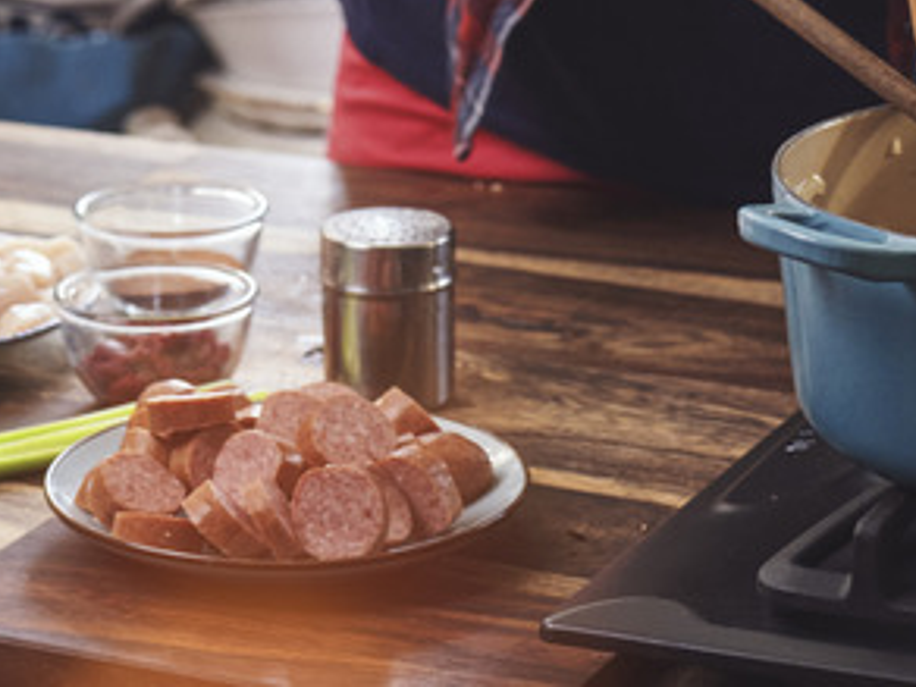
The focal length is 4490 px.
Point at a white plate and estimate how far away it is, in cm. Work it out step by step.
Position in the image: (280, 566)
Opposite edges: (48, 503), (506, 509)
Size in the image = sqrt((506 - 48)**2 + (509 - 503)**2) = 458 px
True size ~ 19.1 cm
Distance from the camera = focal length * true size / size in the image = 4490 * 19.1 / 458 = 187.2 cm
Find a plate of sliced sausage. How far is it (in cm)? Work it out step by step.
Position in the image: (280, 478)
Opposite edges: (48, 484), (525, 478)
Size in the image = sqrt((525 - 48)**2 + (484 - 478)**2) = 477 px
True size ~ 19.5 cm
Distance from the camera = focal length * true size / size in the image = 4490 * 19.5 / 477 = 183.6 cm
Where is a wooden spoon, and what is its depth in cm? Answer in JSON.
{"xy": [876, 67], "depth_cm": 181.4}
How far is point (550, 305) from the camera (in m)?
2.17
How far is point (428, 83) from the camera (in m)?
2.41
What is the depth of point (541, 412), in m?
2.02
